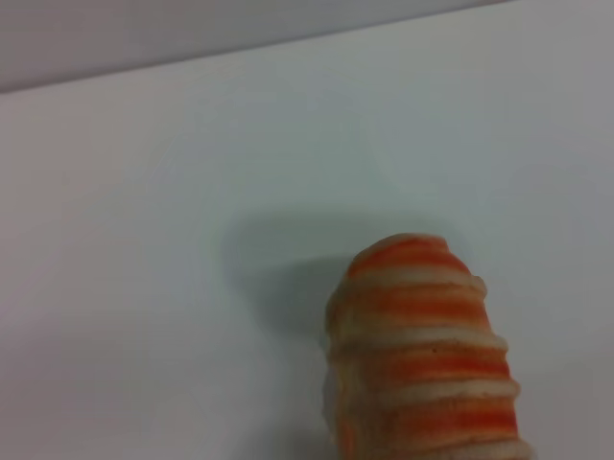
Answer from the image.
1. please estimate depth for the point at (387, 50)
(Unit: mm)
Estimated at 275 millimeters.
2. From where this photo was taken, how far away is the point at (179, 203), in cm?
24.5 centimeters.
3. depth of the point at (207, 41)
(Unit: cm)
I'd say 26.5 centimeters.
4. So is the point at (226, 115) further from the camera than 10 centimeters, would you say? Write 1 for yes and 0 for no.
1
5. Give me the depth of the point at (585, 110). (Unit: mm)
Its depth is about 260 millimeters.
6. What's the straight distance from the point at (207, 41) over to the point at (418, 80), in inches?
About 3.8 inches apart.
